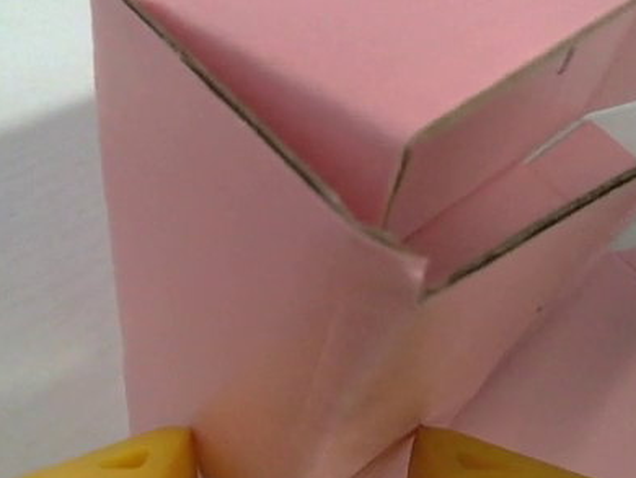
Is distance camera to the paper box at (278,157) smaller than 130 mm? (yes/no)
yes
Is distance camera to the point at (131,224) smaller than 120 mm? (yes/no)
yes
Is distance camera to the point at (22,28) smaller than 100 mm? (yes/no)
no
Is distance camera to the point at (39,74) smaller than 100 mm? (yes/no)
no
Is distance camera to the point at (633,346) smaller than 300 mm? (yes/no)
yes
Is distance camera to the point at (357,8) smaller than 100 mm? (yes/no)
yes
